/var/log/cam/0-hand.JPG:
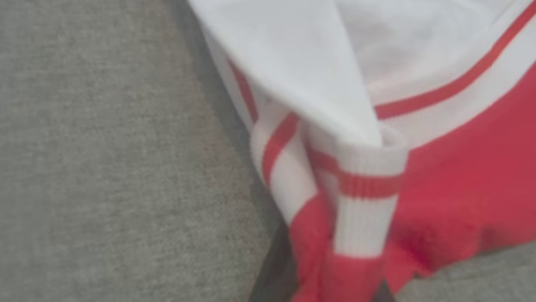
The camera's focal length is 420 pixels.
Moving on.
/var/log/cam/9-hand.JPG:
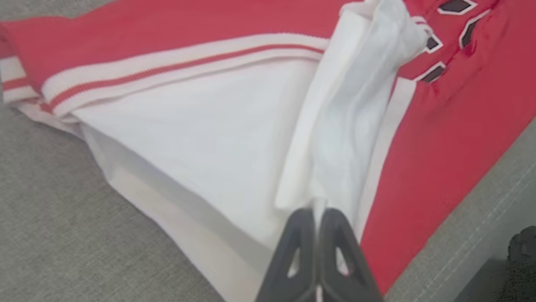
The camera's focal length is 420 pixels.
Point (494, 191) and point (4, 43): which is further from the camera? Point (494, 191), I'd say.
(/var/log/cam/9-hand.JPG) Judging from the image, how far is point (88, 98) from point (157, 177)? Around 38 mm.
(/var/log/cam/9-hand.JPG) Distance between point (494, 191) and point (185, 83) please Best guess: 188 mm.
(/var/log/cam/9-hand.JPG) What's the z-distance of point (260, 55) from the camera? I'd say 187 mm.
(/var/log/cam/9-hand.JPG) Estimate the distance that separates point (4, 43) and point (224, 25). Somewhere around 90 mm.
